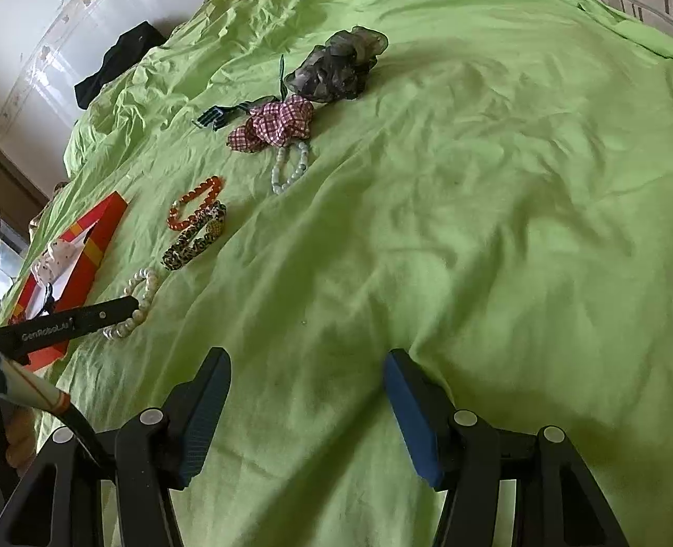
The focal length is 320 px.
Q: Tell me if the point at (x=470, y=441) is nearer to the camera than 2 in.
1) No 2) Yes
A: 1
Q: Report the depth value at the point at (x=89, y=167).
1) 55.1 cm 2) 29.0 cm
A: 1
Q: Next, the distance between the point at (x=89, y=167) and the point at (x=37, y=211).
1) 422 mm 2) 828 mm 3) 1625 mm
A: 2
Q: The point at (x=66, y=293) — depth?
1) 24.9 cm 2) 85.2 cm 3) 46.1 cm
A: 1
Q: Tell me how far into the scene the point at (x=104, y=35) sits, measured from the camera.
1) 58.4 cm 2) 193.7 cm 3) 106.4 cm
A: 1
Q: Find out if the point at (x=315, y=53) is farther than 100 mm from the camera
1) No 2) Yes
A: 2
